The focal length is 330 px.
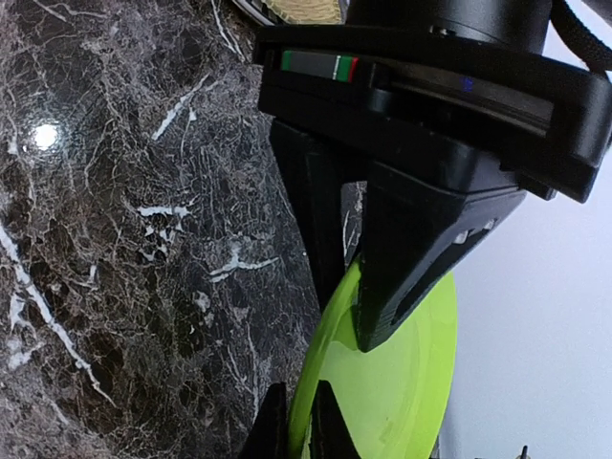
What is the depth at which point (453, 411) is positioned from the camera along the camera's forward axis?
1.729 ft

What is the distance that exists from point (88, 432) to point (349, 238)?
0.310 m

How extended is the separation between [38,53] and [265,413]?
25.0cm

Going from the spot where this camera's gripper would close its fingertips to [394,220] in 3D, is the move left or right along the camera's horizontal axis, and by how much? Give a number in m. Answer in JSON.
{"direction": "right", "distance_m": 0.024}

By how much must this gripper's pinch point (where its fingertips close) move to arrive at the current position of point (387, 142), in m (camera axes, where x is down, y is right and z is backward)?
(-0.070, 0.019, 0.028)

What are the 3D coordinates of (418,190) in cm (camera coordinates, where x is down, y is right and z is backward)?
(-0.8, 2.6, -6.7)

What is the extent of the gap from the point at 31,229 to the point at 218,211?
0.139 metres

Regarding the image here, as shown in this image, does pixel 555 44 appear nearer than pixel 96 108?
No

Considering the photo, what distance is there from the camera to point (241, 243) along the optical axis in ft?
0.856

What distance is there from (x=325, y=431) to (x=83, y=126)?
0.716 feet

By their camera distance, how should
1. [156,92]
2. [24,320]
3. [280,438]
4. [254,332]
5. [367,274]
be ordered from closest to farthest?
[280,438] < [367,274] < [24,320] < [156,92] < [254,332]

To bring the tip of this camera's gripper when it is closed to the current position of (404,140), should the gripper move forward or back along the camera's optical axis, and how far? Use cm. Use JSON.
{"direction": "back", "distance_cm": 3.2}

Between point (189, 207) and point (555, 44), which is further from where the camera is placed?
point (555, 44)

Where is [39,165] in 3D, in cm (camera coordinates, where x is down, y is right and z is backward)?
(-3.9, -15.8, -15.5)

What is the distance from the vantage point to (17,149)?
0.145m

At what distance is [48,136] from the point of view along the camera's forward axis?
0.160m

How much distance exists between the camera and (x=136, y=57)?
0.684 feet

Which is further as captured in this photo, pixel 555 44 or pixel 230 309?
pixel 555 44

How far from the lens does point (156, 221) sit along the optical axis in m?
0.211

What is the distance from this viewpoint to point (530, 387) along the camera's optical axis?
418mm

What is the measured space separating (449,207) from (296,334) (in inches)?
9.85

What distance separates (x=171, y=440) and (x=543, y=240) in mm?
508

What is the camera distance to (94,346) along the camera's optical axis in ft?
0.547

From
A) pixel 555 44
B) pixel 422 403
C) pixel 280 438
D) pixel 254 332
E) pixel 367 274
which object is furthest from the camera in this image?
pixel 555 44

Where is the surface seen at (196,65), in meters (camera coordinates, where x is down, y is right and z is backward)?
(-0.141, -0.086, -0.248)

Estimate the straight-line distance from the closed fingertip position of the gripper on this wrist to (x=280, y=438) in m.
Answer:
0.028

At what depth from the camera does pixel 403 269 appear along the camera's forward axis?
84mm
